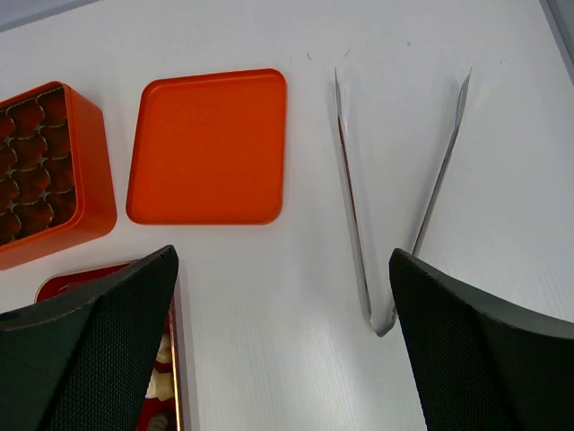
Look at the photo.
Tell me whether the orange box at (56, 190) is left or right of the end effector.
Left.
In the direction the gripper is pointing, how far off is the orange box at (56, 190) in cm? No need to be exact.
About 19 cm.
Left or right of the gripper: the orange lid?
Left.
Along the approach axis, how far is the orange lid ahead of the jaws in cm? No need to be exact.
About 25 cm.
